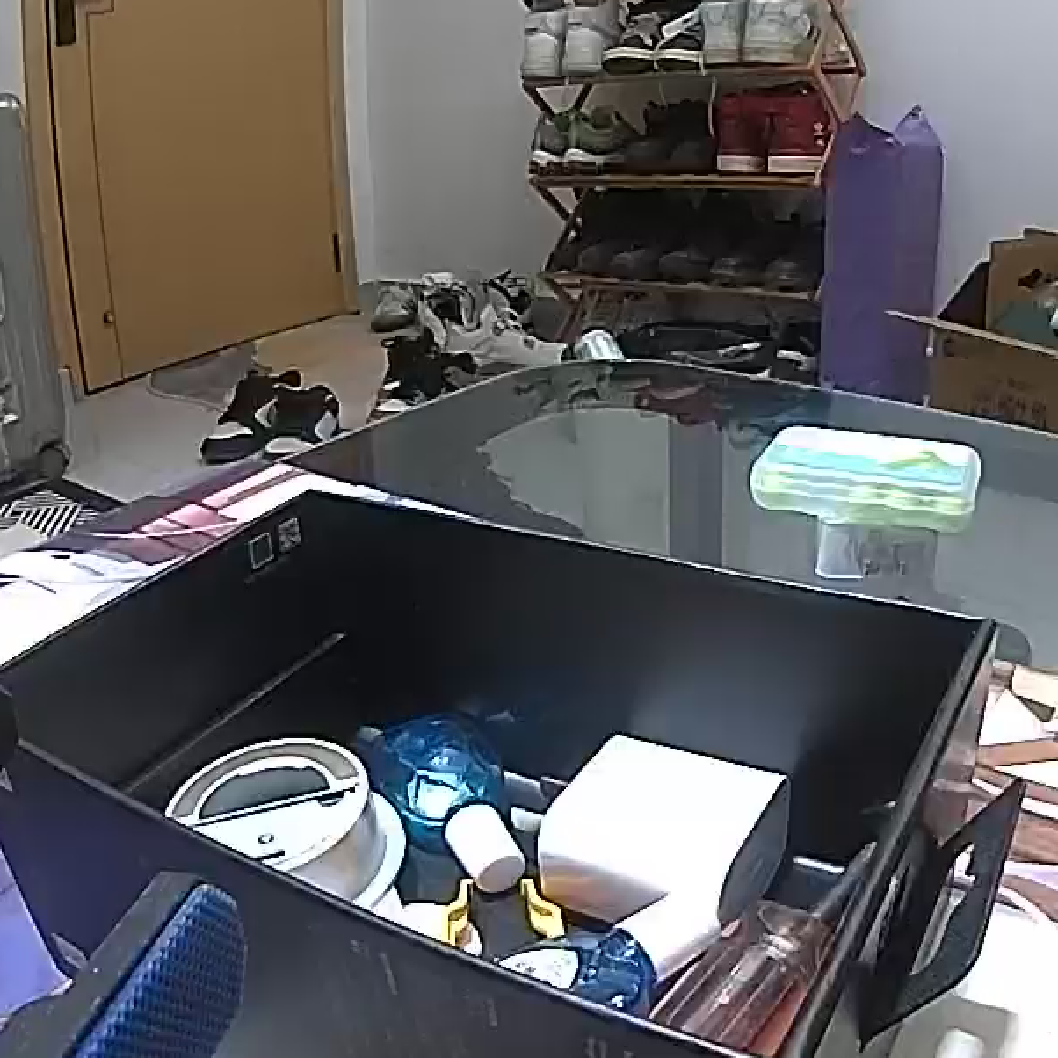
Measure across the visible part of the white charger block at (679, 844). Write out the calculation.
True size ≈ 5.1 cm
Opposite edges: (547, 812), (779, 869)
Size in pixels = √((779 - 547)² + (869 - 812)²) = 239 px
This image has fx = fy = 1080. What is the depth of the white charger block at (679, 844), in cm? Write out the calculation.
Distance = focal length × true size / size in pixels = 1080 × 5.1 / 239 = 23.0 cm
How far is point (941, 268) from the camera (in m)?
2.00
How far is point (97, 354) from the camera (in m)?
2.25
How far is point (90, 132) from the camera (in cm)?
204.3
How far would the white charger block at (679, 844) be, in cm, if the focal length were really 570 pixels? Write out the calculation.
Distance = focal length × true size / size in pixels = 570 × 5.1 / 239 = 12.2 cm
